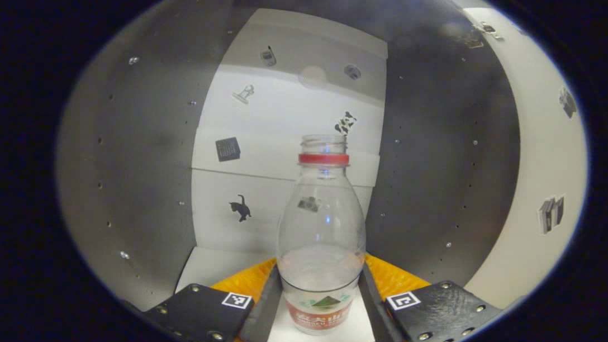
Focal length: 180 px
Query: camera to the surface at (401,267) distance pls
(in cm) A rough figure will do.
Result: Approximately 22cm
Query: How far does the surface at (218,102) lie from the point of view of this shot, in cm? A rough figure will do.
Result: Approximately 25cm
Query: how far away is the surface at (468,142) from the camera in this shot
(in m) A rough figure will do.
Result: Approximately 0.15m
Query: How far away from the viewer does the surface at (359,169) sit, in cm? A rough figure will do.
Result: Approximately 32cm
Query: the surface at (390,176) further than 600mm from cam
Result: Nope
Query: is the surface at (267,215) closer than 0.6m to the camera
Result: Yep
